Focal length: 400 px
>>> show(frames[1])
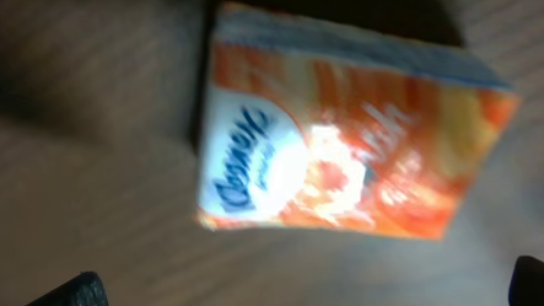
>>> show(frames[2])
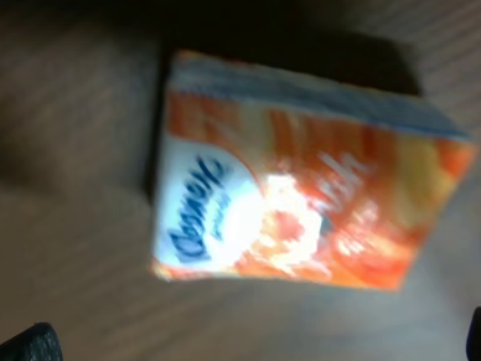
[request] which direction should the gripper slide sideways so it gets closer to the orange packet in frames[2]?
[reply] Right.
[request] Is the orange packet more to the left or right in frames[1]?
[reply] Right.
